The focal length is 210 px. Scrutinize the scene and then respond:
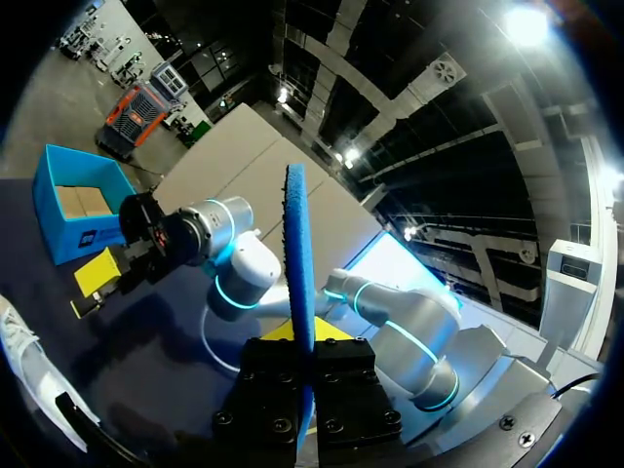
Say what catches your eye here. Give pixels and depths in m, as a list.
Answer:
- insole [297, 253]: 0.069 m

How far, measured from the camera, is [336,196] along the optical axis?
2.133 meters

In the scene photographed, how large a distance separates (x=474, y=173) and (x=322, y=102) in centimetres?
563.8

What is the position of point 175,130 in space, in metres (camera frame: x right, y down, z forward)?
(-5.218, -4.202, 5.873)

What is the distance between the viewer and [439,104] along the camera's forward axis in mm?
3652

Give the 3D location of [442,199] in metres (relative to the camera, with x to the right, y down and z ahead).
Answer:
(4.457, -1.339, 5.856)

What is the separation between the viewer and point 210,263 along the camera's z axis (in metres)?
0.343

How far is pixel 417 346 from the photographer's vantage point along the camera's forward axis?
0.811 ft

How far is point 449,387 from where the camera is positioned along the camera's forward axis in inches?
10.34

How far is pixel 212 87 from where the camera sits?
5919 millimetres

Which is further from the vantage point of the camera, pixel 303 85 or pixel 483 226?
pixel 303 85

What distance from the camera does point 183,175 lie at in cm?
215.9

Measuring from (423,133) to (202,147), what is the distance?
5685mm

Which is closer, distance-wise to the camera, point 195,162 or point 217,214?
point 217,214

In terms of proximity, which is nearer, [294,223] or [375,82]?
[294,223]

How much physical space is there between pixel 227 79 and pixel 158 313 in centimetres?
935.5

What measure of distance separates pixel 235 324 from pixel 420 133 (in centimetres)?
643.0

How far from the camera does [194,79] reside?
5.002 m
